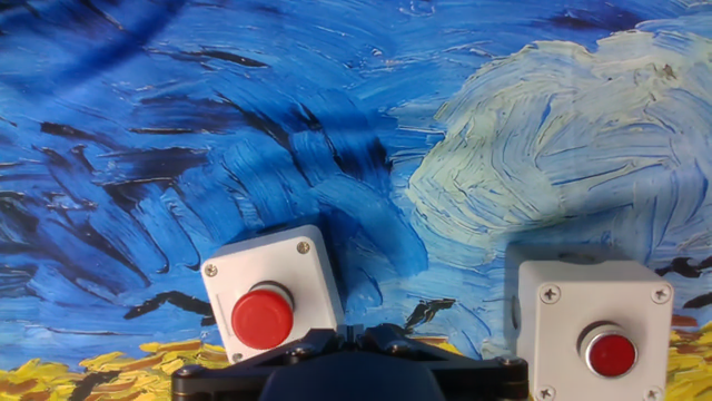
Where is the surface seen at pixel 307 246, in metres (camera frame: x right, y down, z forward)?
(-0.031, 0.030, 0.296)

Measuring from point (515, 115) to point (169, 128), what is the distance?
0.240 m

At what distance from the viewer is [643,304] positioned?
0.276 metres

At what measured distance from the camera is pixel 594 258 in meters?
0.324

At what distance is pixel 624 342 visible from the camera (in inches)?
10.52

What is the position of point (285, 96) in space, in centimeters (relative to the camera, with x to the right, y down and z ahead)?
(-5.1, -6.9, 34.8)

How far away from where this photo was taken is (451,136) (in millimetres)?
344

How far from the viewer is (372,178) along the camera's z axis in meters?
0.354

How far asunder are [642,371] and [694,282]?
0.114 metres

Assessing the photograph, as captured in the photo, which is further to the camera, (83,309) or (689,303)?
(83,309)

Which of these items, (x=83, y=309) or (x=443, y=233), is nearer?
(x=443, y=233)

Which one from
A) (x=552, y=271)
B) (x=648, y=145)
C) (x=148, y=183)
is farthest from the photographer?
(x=148, y=183)

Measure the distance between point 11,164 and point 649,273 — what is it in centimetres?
43.2

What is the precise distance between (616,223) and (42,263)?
0.420m

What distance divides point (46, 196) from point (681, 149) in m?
0.449

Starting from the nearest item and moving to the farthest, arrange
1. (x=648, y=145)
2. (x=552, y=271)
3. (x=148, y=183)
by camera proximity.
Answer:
(x=552, y=271) < (x=648, y=145) < (x=148, y=183)

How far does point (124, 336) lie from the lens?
387mm

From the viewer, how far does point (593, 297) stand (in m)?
0.278

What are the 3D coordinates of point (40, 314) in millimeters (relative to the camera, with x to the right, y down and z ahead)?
(-245, 91, 387)

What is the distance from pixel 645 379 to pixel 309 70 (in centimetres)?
27.8

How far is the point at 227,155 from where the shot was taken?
35.6 cm

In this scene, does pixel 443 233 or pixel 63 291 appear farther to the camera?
pixel 63 291

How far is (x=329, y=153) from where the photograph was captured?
35.1 cm
